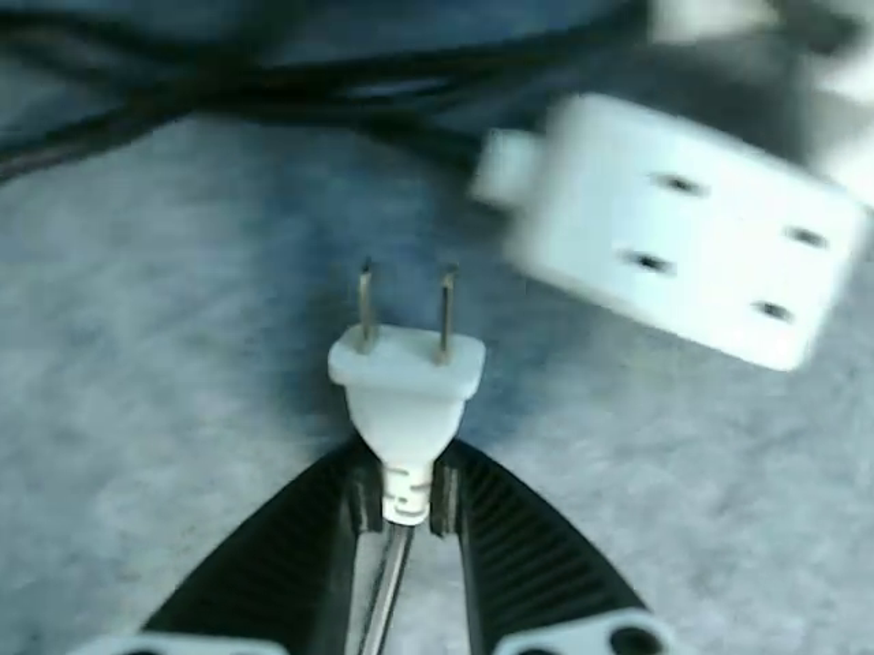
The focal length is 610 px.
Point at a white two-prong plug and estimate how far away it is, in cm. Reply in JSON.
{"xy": [407, 378], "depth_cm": 10.4}
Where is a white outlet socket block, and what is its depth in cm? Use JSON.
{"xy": [650, 214], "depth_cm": 9.9}
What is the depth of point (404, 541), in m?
0.13
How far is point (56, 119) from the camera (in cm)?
10.9
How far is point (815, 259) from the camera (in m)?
0.10
